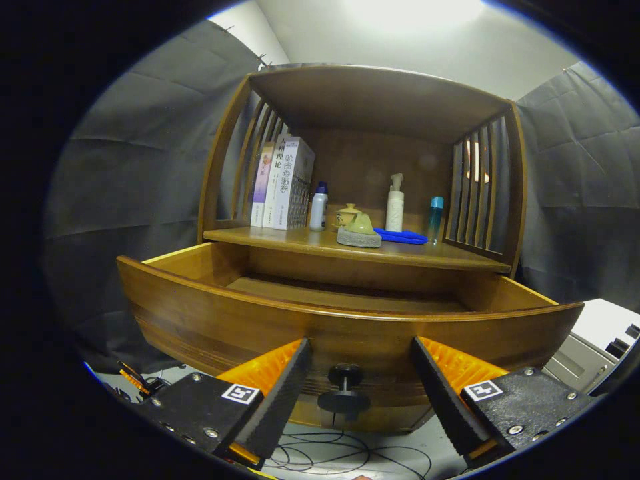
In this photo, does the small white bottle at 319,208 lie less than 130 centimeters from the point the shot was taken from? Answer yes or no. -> Yes
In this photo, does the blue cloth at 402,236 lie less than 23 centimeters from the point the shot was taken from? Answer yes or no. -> No
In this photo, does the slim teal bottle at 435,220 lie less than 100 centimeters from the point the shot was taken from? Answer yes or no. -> Yes
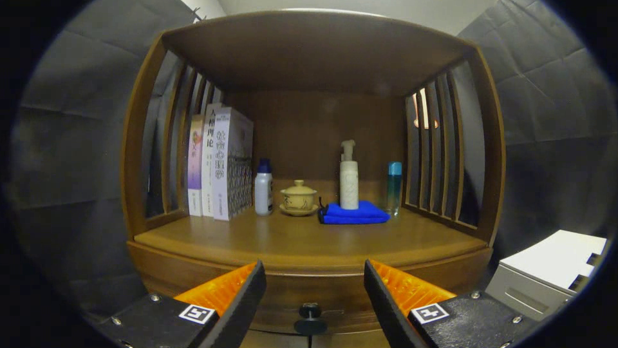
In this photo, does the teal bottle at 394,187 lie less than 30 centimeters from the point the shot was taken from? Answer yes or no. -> No
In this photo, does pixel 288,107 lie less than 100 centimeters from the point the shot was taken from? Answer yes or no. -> Yes
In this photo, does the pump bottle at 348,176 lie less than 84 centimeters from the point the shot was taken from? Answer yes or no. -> Yes
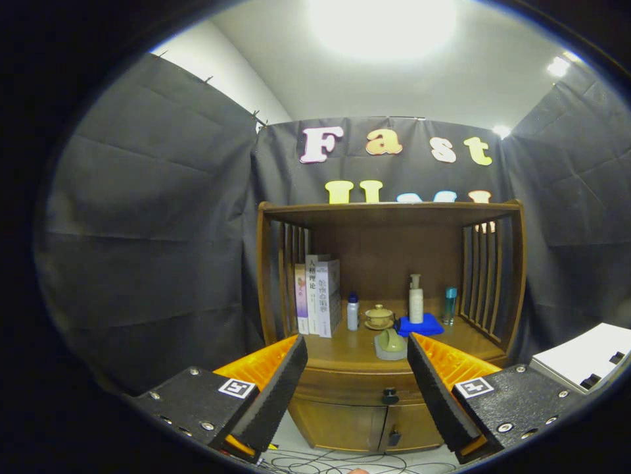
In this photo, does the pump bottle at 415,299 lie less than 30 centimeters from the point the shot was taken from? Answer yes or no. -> No
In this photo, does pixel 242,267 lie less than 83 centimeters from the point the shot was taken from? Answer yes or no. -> No
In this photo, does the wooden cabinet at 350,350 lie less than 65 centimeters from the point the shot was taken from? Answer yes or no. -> Yes
